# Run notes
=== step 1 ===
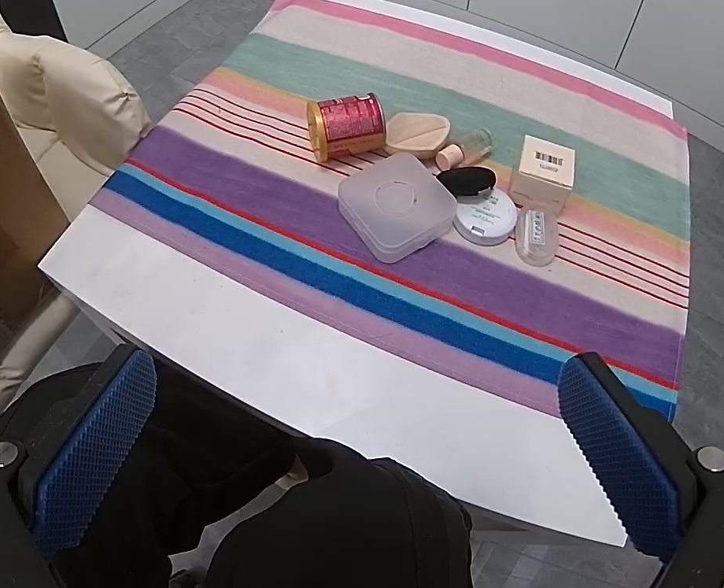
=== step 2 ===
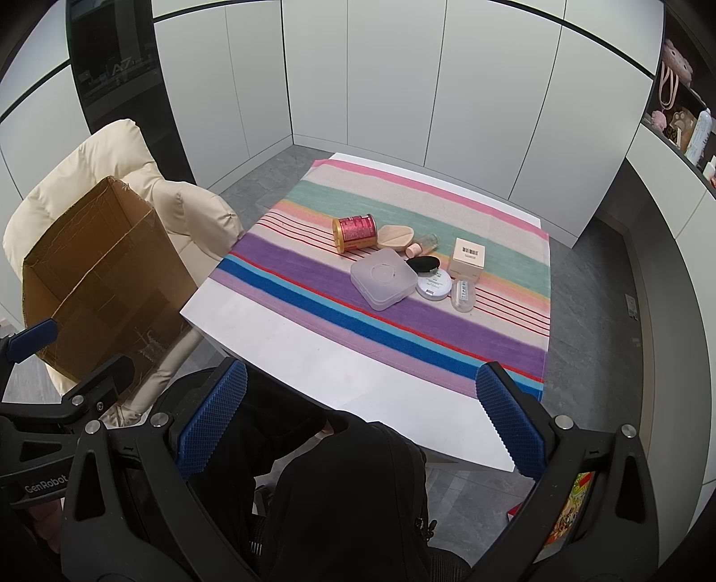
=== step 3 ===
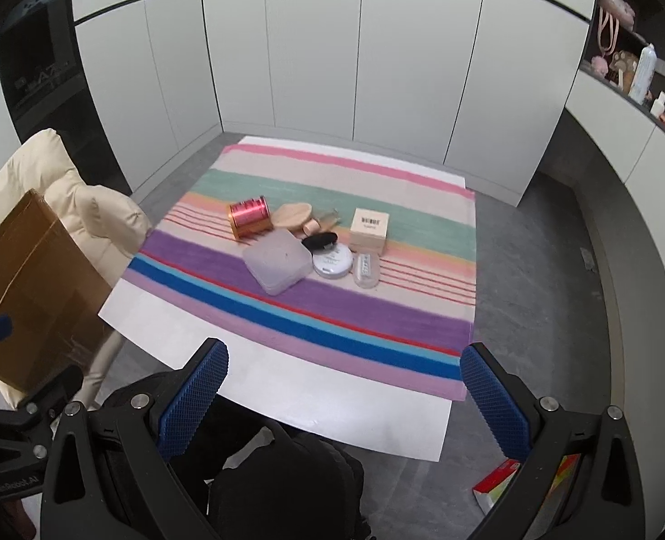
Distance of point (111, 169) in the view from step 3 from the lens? It's roughly 93.9 cm from the lens.
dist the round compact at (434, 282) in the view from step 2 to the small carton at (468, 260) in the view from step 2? Around 6.3 cm, point to point.
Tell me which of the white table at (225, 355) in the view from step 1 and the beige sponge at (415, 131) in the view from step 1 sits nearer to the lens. Going with the white table.
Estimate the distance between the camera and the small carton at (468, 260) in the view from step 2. Somewhere near 39.9 cm.
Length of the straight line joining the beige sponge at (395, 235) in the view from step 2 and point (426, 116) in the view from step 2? Close to 99.8 cm.
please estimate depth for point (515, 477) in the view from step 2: Roughly 59.9 cm.
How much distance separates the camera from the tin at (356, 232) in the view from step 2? Somewhere near 42.3 cm.
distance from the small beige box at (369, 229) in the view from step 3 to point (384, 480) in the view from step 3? About 68.4 cm, straight-line.
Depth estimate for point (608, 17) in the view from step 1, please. 101.0 cm.
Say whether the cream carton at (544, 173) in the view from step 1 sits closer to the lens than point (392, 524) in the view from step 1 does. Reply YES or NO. NO
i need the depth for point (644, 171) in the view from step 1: 45.8 cm from the camera.
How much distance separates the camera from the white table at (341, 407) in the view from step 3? The depth is 29.3 cm.
